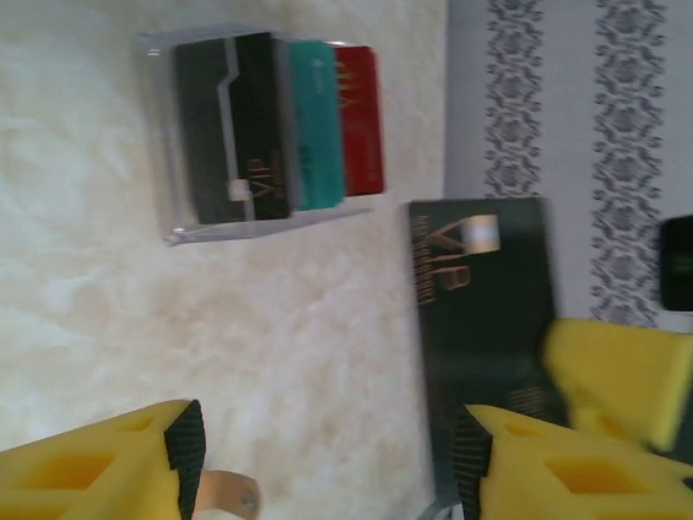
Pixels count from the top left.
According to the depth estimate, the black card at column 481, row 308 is 146 millimeters from the camera.
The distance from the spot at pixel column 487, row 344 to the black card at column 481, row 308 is 11 millimeters.
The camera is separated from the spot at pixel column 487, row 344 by 147 millimeters.
